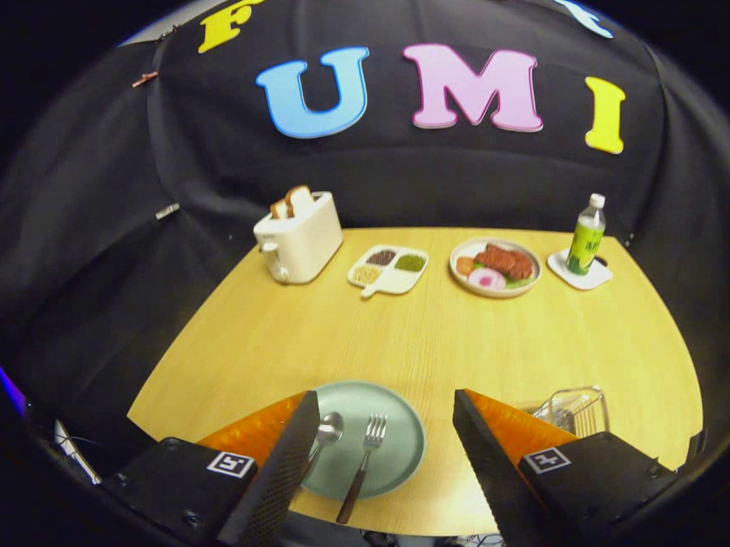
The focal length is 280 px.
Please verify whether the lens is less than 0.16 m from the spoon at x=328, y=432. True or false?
false
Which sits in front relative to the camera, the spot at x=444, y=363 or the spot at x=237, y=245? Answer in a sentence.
Out of the spot at x=444, y=363 and the spot at x=237, y=245, closest to the camera is the spot at x=444, y=363.
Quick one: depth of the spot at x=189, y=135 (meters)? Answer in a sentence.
The camera is separated from the spot at x=189, y=135 by 0.725 m.
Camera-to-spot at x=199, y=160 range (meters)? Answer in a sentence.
From the viewpoint of this photo, the spot at x=199, y=160 is 0.794 m away.
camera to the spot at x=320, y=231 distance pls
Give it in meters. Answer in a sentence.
Relative to the camera, the spot at x=320, y=231 sits at a depth of 0.666 m.
